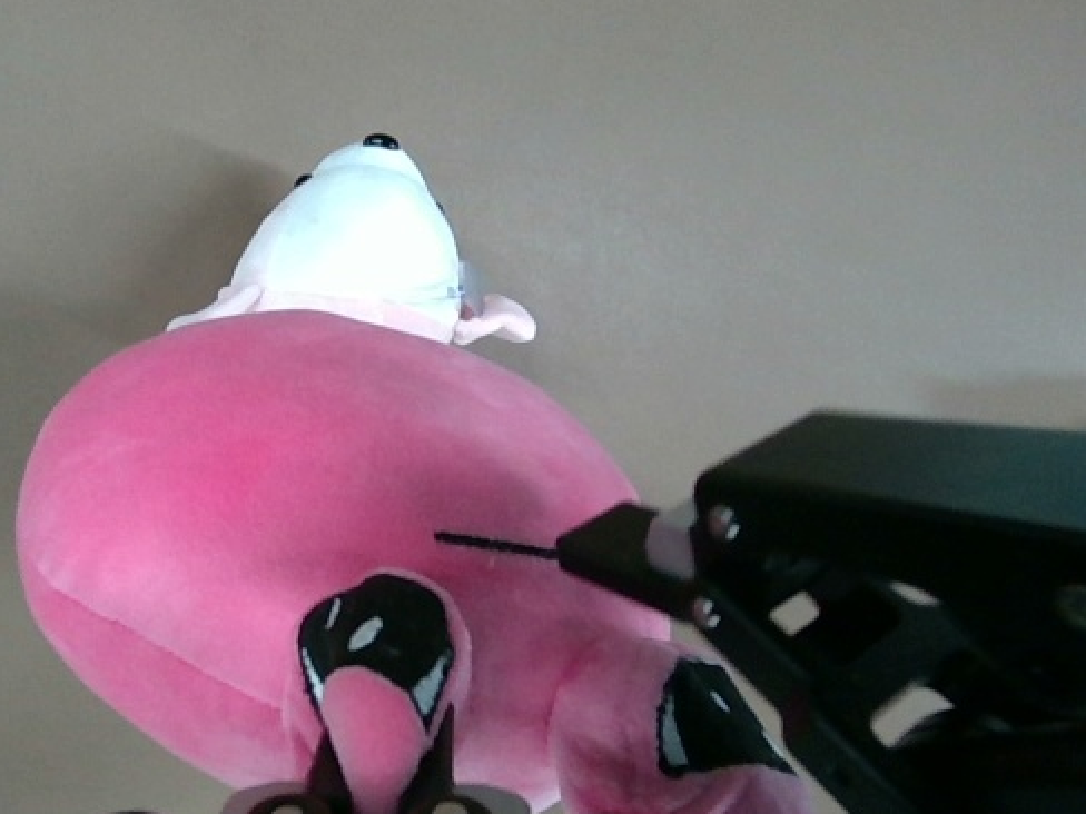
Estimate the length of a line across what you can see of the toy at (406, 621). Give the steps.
Real size ≈ 11.9 cm
Opposite edges: (198, 765), (620, 474)
Size in pixels = √((620 - 198)² + (765 - 474)²) = 513 px
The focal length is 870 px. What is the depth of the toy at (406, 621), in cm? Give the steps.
Depth = focal length × real size / size in pixels = 870 × 11.9 / 513 = 20.2 cm
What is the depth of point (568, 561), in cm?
18.1
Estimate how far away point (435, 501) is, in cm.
19.0
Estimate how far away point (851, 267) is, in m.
0.628
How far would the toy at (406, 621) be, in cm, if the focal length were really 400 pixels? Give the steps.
Depth = focal length × real size / size in pixels = 400 × 11.9 / 513 = 9.3 cm
